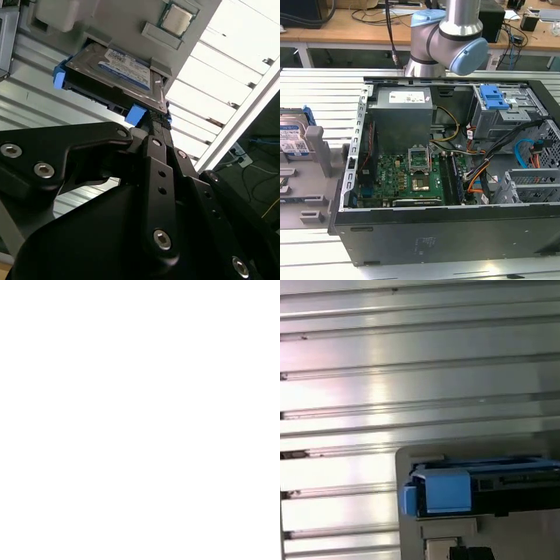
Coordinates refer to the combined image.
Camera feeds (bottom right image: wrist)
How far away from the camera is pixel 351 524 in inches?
14.94

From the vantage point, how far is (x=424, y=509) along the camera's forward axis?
220 mm

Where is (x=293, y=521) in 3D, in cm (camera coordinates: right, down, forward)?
(-12.6, 10.2, 38.2)

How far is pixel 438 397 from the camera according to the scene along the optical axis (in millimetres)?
382

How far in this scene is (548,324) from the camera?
380mm

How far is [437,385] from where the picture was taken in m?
0.382

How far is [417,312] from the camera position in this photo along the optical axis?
0.387 m

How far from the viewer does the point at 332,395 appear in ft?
1.268

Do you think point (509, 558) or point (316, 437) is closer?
point (509, 558)

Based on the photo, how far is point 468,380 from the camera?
1.250 feet

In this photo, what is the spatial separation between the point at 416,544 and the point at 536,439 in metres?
0.159

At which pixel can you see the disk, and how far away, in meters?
(499,485), 0.220 meters

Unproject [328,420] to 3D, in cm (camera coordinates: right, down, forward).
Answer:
(-9.2, 0.0, 38.5)

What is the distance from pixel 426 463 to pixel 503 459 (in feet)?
0.239

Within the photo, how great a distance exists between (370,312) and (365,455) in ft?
0.483

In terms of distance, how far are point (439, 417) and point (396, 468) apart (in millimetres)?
66

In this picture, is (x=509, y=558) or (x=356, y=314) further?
(x=356, y=314)
